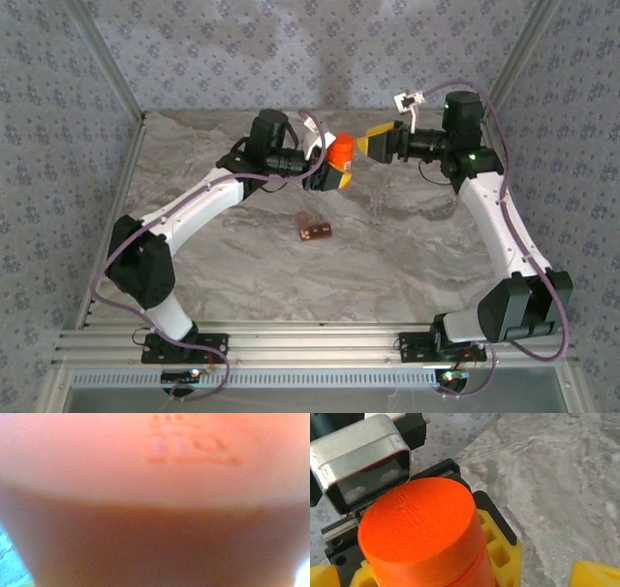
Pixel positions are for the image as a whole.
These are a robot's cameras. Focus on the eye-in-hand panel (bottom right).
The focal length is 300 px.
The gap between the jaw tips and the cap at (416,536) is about two centimetres.
